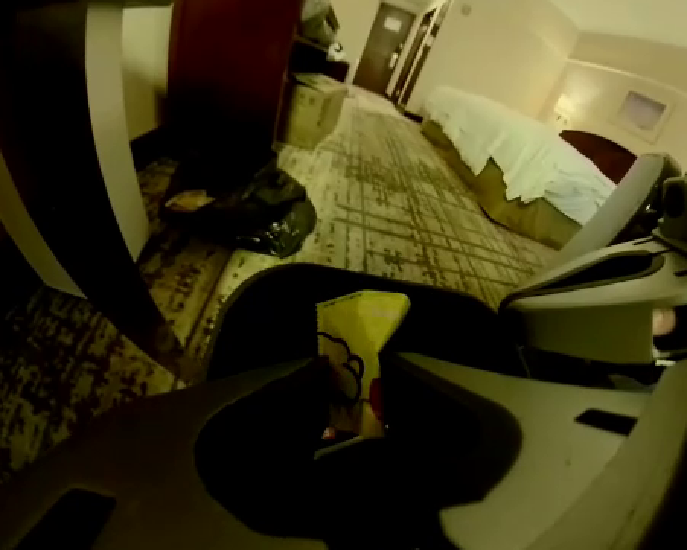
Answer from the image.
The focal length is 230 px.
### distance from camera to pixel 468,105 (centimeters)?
140.5cm

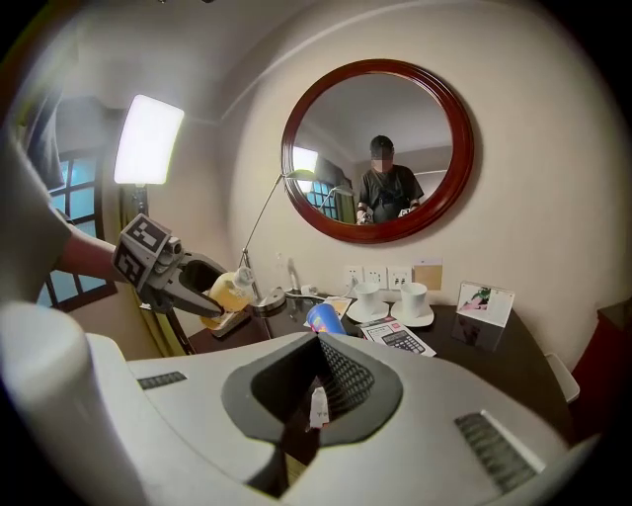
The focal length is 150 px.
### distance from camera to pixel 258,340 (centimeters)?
44.4cm

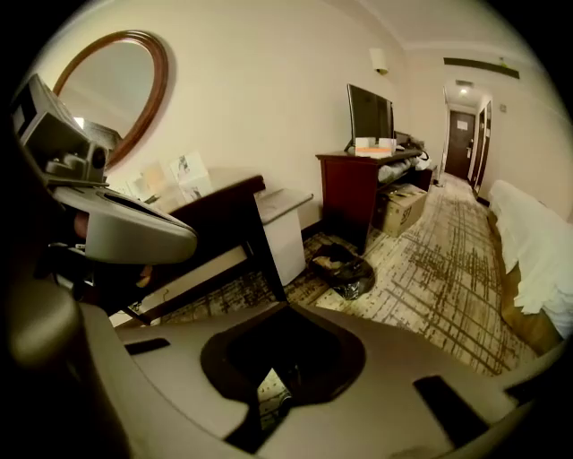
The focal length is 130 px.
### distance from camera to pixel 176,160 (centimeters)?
45.2cm

